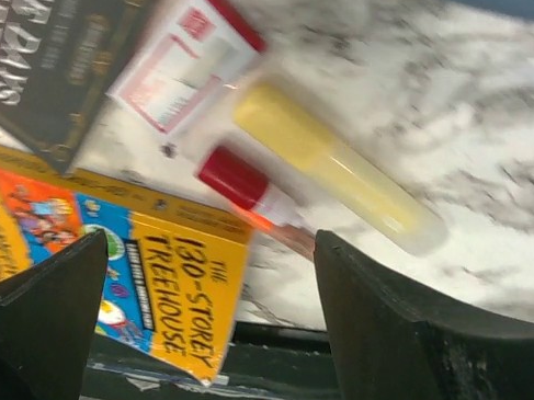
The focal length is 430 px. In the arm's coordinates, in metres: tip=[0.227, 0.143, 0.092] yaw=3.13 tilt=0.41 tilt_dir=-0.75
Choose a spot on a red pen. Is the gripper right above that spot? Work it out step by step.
Red pen: pixel (245, 185)
Spot straight below the gripper: (263, 137)
Offset right in the picture ~ -0.005 m
Offset up in the picture ~ -0.019 m
Picture right, in the arm's axes = (cos(yaw), sin(yaw)) = (cos(3.13), sin(3.13)) = (-1.000, 0.012)
Picture up, in the arm's axes = (-sin(yaw), cos(yaw)) = (-0.012, -1.000)
Move = offset right * picture right + offset up * picture up = -0.005 * (-1.000, 0.012) + (-0.019) * (-0.012, -1.000) = (0.005, 0.019) m
Goal = tip + move = (0.227, 0.143) + (0.005, 0.019) = (0.232, 0.162) m
Distance to move = sqrt(0.005**2 + 0.019**2) = 0.01965 m
Lined up (within 0.02 m)? 0.01965 < 0.02, so yes
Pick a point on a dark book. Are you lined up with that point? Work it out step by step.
Dark book: pixel (36, 18)
Spot straight below the gripper: (263, 137)
Offset right in the picture ~ -0.106 m
Offset up in the picture ~ 0.055 m
Picture right, in the arm's axes = (cos(yaw), sin(yaw)) = (cos(3.13), sin(3.13)) = (-1.000, 0.012)
Picture up, in the arm's axes = (-sin(yaw), cos(yaw)) = (-0.012, -1.000)
Move = offset right * picture right + offset up * picture up = -0.106 * (-1.000, 0.012) + 0.055 * (-0.012, -1.000) = (0.105, -0.056) m
Goal = tip + move = (0.227, 0.143) + (0.105, -0.056) = (0.332, 0.087) m
Distance to move = sqrt(0.105**2 + (-0.056)**2) = 0.119 m
Lined up (within 0.02 m)? 0.119 >= 0.02, so no
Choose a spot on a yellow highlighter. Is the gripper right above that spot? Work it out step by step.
Yellow highlighter: pixel (332, 171)
Spot straight below the gripper: (263, 137)
Offset right in the picture ~ 0.036 m
Offset up in the picture ~ -0.004 m
Picture right, in the arm's axes = (cos(yaw), sin(yaw)) = (cos(3.13), sin(3.13)) = (-1.000, 0.012)
Picture up, in the arm's axes = (-sin(yaw), cos(yaw)) = (-0.012, -1.000)
Move = offset right * picture right + offset up * picture up = 0.036 * (-1.000, 0.012) + (-0.004) * (-0.012, -1.000) = (-0.036, 0.004) m
Goal = tip + move = (0.227, 0.143) + (-0.036, 0.004) = (0.191, 0.147) m
Distance to move = sqrt((-0.036)**2 + 0.004**2) = 0.036 m
Lined up (within 0.02 m)? 0.036 >= 0.02, so no
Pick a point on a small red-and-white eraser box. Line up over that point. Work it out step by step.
Small red-and-white eraser box: pixel (184, 56)
Spot straight below the gripper: (263, 137)
Offset right in the picture ~ -0.031 m
Offset up in the picture ~ 0.043 m
Picture right, in the arm's axes = (cos(yaw), sin(yaw)) = (cos(3.13), sin(3.13)) = (-1.000, 0.012)
Picture up, in the arm's axes = (-sin(yaw), cos(yaw)) = (-0.012, -1.000)
Move = offset right * picture right + offset up * picture up = -0.031 * (-1.000, 0.012) + 0.043 * (-0.012, -1.000) = (0.030, -0.043) m
Goal = tip + move = (0.227, 0.143) + (0.030, -0.043) = (0.257, 0.100) m
Distance to move = sqrt(0.030**2 + (-0.043)**2) = 0.052 m
Lined up before moving (within 0.02 m)? 0.052 >= 0.02, so no
